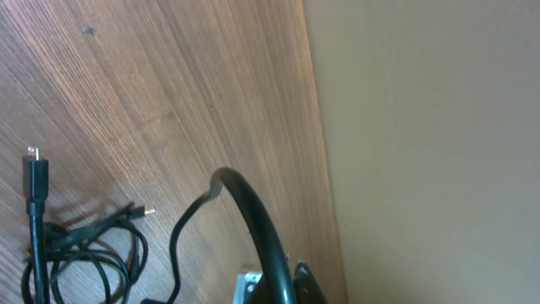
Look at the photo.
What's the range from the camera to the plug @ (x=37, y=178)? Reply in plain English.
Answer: It's about 309mm away.
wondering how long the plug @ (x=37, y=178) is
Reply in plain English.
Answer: Maybe 71mm.
